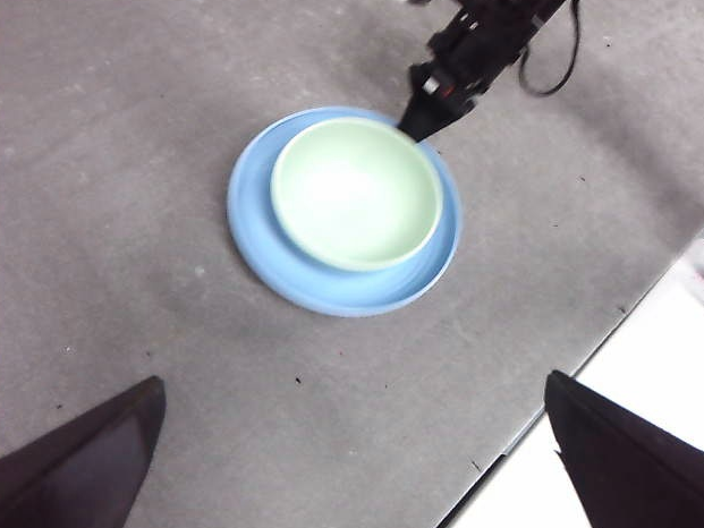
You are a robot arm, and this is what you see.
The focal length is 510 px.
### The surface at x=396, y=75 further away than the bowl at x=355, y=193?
yes

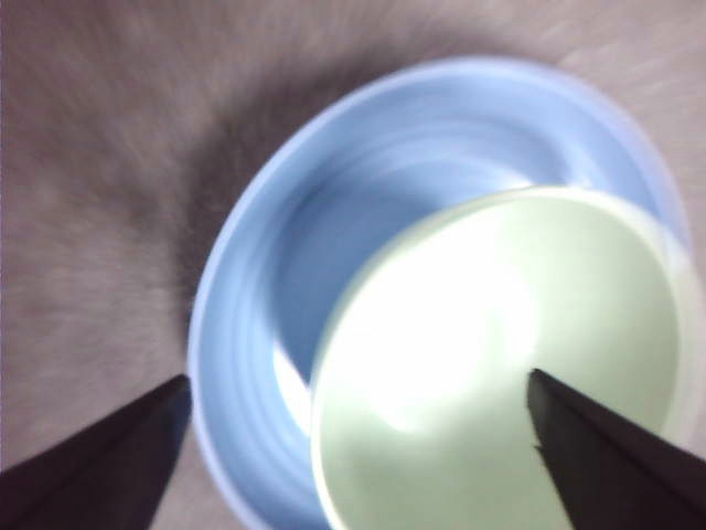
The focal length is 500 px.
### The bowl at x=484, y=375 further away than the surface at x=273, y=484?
yes

